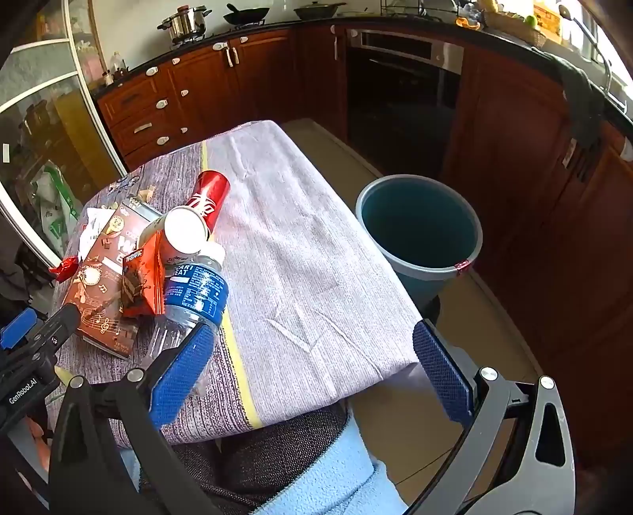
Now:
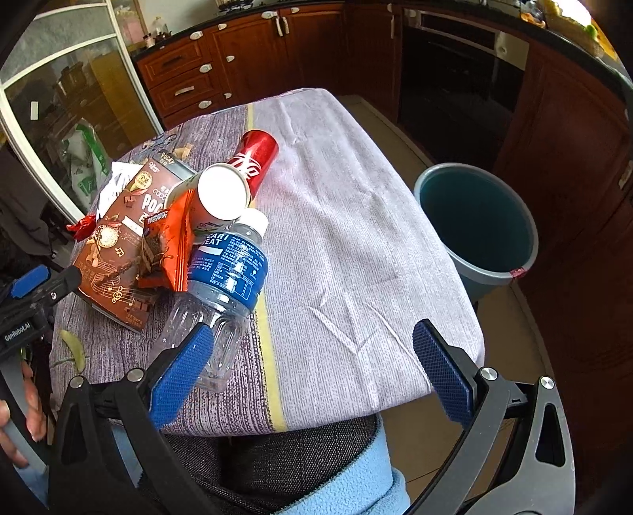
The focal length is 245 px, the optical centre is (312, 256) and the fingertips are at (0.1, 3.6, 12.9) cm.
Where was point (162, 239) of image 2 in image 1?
[140, 273]
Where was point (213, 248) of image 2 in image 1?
[182, 277]
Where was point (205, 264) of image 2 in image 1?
[176, 291]
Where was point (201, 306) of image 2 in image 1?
[177, 325]
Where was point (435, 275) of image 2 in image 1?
[373, 278]
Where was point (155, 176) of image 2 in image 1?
[126, 219]
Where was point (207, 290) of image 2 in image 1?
[180, 312]
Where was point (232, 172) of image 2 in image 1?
[191, 212]
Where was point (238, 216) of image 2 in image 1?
[199, 249]
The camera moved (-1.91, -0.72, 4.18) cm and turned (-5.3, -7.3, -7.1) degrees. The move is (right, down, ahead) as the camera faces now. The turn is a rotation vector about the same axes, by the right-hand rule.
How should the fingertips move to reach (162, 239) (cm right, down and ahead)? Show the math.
Same point in image 1: (140, 273)
Lens distortion: too large to triangulate
Estimated depth: about 16.0 cm
Right of the camera: about -11.4 cm
Down from the camera: about -1.2 cm
From the fingertips = (right, down, depth) - fingertips = (-11.4, -1.2, 16.0) - (0.1, 3.6, 12.9) = (-11.5, -4.8, 3.1) cm
Between the fingers? no
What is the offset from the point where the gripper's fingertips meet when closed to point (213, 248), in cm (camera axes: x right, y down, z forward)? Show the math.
Same point in image 1: (182, 277)
Lens distortion: too large to triangulate
Estimated depth: about 17.6 cm
Right of the camera: about -7.6 cm
Down from the camera: about -0.6 cm
From the fingertips = (right, down, depth) - fingertips = (-7.6, -0.6, 17.6) - (0.1, 3.6, 12.9) = (-7.7, -4.2, 4.7) cm
Between the fingers? no
